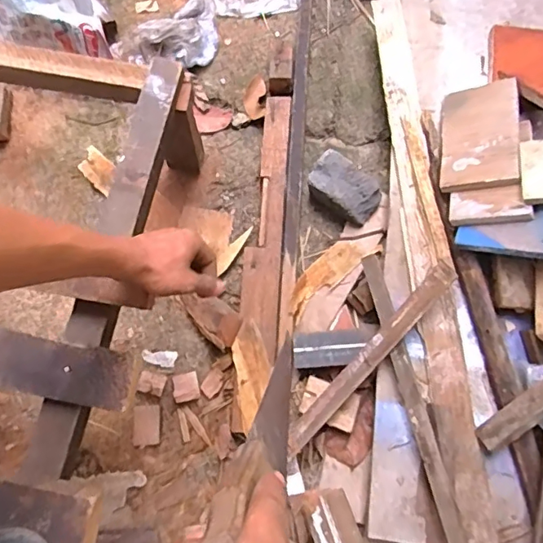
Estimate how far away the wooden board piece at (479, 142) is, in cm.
80.0
